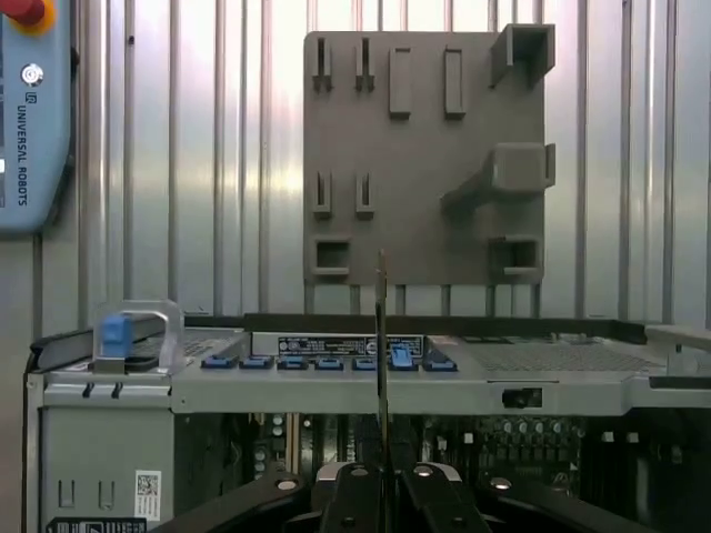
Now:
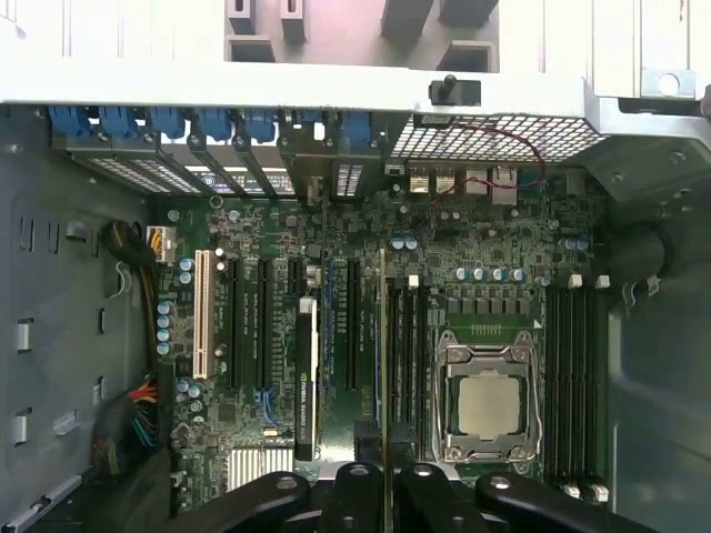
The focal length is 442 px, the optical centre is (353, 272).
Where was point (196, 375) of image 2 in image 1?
hidden
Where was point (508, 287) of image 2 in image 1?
[548, 435]
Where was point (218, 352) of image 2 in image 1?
hidden
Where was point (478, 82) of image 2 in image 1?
[540, 390]
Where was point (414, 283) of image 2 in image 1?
[469, 440]
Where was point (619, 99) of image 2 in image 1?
[650, 378]
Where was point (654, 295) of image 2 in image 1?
[678, 464]
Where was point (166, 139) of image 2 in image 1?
hidden
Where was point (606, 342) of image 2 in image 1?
[634, 483]
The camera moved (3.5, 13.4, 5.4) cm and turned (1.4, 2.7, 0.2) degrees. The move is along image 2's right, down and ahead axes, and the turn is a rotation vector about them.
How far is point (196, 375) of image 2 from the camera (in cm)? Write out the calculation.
Same point in image 1: hidden, so can't triangulate
Estimated depth ≈ 28.9 cm
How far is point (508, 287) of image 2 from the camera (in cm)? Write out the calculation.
Same point in image 1: (548, 435)
Lens distortion: small
Without the rotation = (548, 435) rotated by (-1.4, -2.7, -0.2) degrees = (526, 443)
Shift in y = 443 - 287 = 156 px
Pixels from centre = 443 - 272 = 171 px
Depth = (focal length × move down - pixels from centre × move ahead) / shift = (442 × 13.4 - 171 × 5.4) / 156 = (5922.8 - 923.4) / 156 = 4999.4 / 156 = 32.0 cm
